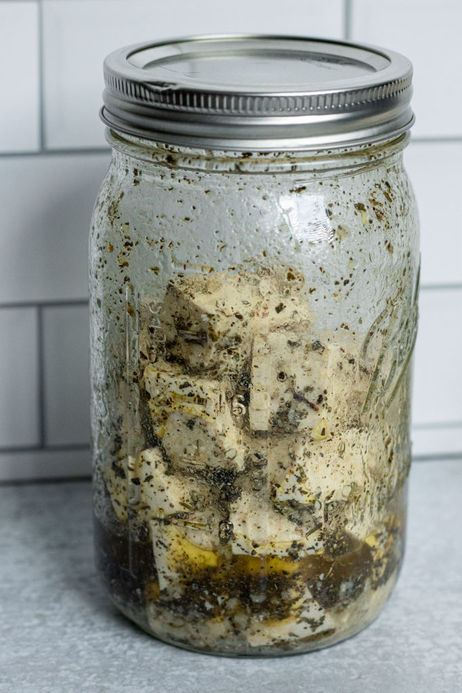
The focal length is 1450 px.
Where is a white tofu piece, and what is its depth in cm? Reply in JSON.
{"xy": [228, 314], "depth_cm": 41.7}
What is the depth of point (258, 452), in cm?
42.9
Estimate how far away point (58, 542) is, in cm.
52.7
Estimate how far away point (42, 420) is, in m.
0.559
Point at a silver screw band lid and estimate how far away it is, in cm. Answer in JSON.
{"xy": [256, 93], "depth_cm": 39.5}
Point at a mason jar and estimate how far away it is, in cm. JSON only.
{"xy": [252, 340], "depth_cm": 41.8}
